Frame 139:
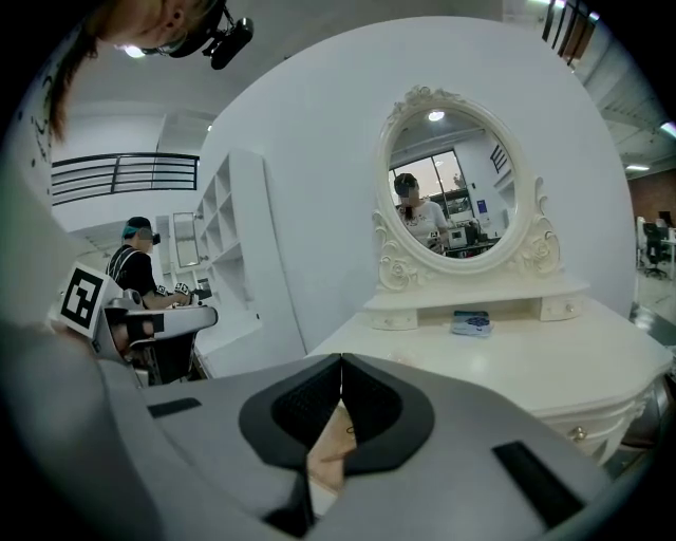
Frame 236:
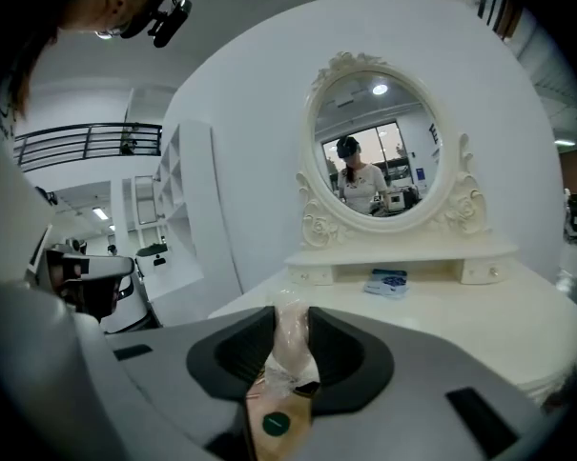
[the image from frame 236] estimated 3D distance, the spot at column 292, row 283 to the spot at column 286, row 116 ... 73.9 cm.
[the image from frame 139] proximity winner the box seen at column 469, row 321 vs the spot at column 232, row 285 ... The box seen at column 469, row 321.
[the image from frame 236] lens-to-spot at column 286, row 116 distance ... 58.1 cm.
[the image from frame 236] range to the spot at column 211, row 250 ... 90.7 cm.
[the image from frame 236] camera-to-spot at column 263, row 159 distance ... 70.3 cm.
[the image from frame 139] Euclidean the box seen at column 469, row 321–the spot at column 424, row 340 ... 16.5 cm.
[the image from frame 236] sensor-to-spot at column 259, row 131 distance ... 68.6 cm.
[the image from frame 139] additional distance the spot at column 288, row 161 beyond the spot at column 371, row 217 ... 18.4 cm.
